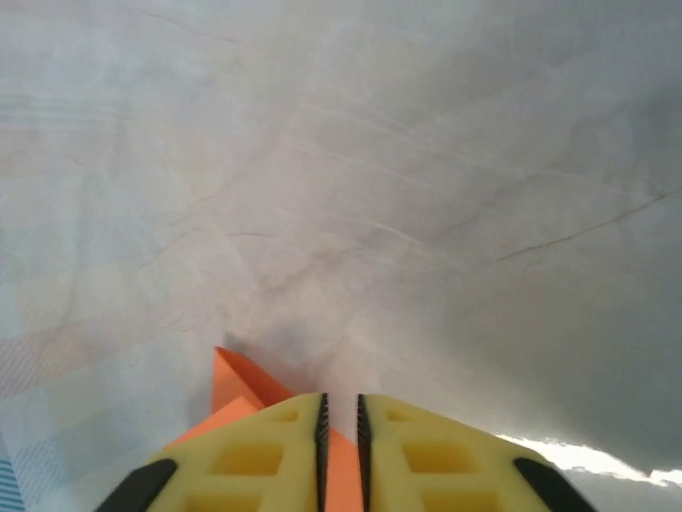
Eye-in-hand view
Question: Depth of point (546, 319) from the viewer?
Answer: about 89 mm

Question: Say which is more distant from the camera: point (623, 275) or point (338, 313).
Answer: point (338, 313)

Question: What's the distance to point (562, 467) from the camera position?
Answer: about 94 mm

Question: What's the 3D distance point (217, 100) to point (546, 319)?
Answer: about 121 mm

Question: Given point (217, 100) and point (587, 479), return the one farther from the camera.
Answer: point (217, 100)

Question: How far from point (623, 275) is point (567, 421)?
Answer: about 35 mm

